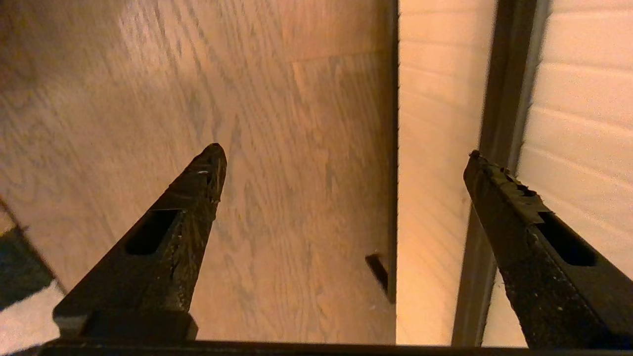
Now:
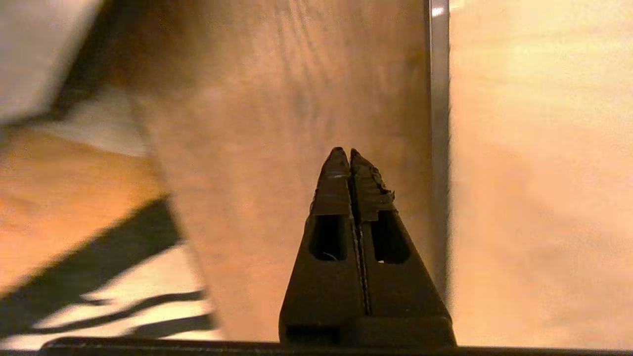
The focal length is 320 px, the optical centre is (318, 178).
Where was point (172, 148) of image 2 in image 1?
[19, 169]
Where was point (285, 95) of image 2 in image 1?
[174, 99]
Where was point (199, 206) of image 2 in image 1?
[72, 239]
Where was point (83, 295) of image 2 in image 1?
out of view
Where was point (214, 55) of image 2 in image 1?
[64, 45]
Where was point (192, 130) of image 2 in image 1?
[47, 146]
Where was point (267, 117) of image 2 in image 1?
[153, 128]
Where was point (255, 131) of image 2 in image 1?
[139, 145]
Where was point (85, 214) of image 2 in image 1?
out of view
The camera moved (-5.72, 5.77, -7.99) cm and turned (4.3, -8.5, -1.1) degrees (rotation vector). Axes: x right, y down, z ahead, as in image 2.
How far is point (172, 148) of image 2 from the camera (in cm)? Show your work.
Same point in image 1: (19, 169)
Lens distortion: small
Without the rotation = (19, 169) rotated by (-4.3, 8.5, 1.1) degrees = (98, 188)
Shift in x = 98 - 172 = -74 px
Pixels from centre = 98 - 318 = -220 px
Depth = (focal length * move right - pixels from centre * move ahead) / shift = (320 * (-5.72) - (-220) * (-7.99)) / (-74) = (-1830.4 - 1757.8) / (-74) = -3588.2 / (-74) = 48.5 cm
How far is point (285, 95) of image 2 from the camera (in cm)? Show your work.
Same point in image 1: (174, 99)
Lens distortion: small
Without the rotation = (174, 99) rotated by (-4.3, 8.5, 1.1) degrees = (231, 125)
Shift in x = 231 - 285 = -54 px
Pixels from centre = 231 - 318 = -87 px
Depth = (focal length * move right - pixels from centre * move ahead) / shift = (320 * (-5.72) - (-87) * (-7.99)) / (-54) = (-1830.4 - 695.13) / (-54) = -2525.53 / (-54) = 46.8 cm
